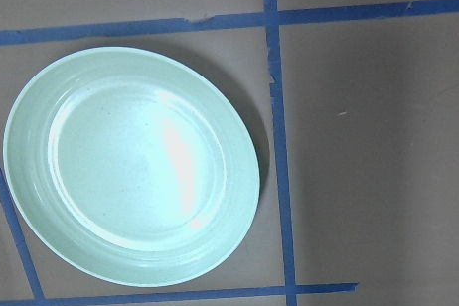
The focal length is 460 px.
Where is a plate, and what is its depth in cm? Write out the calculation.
Position in the image: (130, 158)
Opposite edges: (17, 98), (244, 235)
Apparent size = sqrt((244 - 17)^2 + (235 - 98)^2) = 265 px
Physical size ≈ 19.6 cm
Depth = focal length * physical size / apparent size = 460 * 19.6 / 265 = 34.0 cm
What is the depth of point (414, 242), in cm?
41.2
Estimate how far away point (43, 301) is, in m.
0.44
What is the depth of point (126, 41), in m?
0.34
